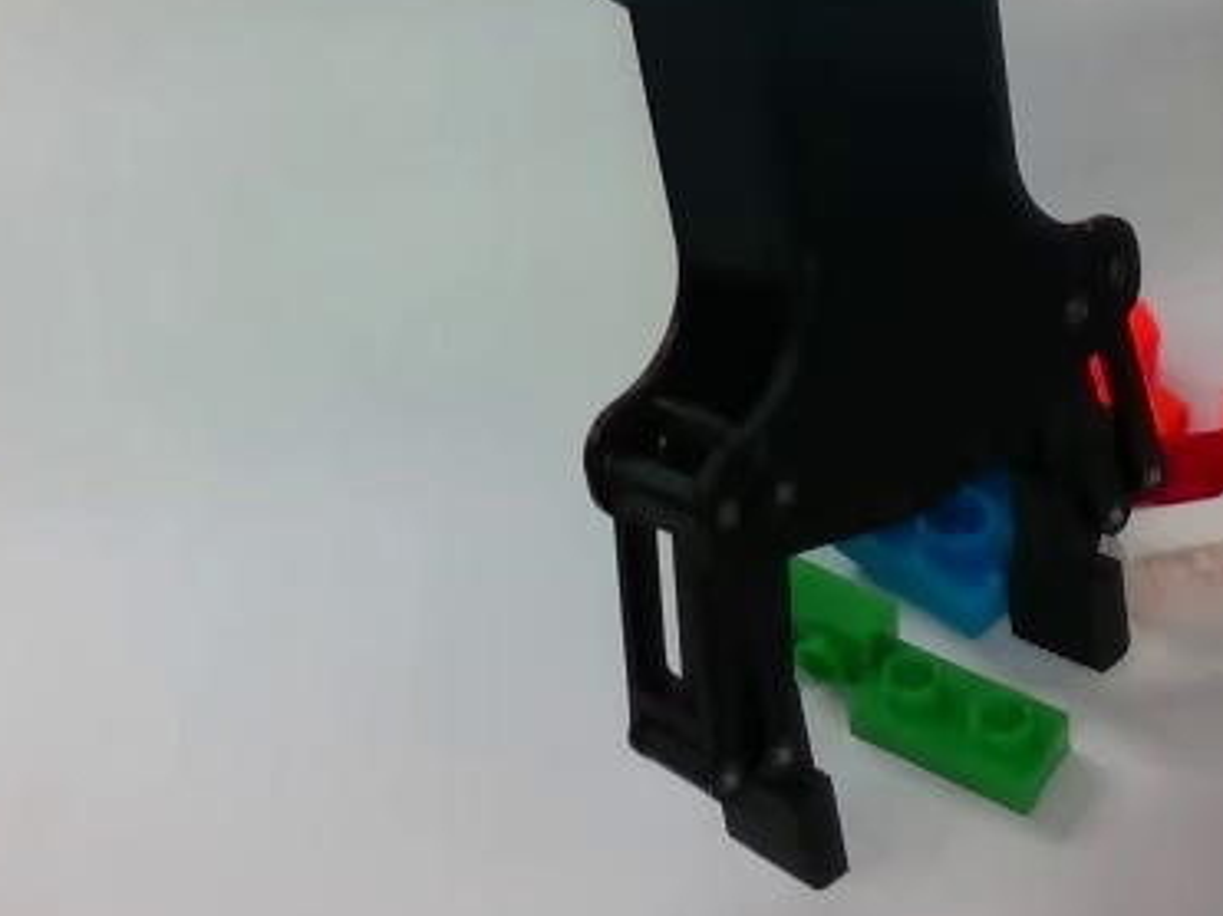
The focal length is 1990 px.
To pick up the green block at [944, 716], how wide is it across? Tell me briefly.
The green block at [944, 716] is approximately 1.7 cm in width.

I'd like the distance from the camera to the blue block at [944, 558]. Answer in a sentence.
Looking through the camera, the blue block at [944, 558] is about 34.9 cm away.

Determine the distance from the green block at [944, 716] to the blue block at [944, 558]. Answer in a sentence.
Going straight from the green block at [944, 716] to the blue block at [944, 558] covers 3.3 cm.

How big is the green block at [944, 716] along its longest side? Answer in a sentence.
The maximum extent of the green block at [944, 716] is roughly 3.2 cm.

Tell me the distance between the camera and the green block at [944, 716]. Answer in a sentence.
Judging by eye, the green block at [944, 716] is 32.5 cm from the camera.

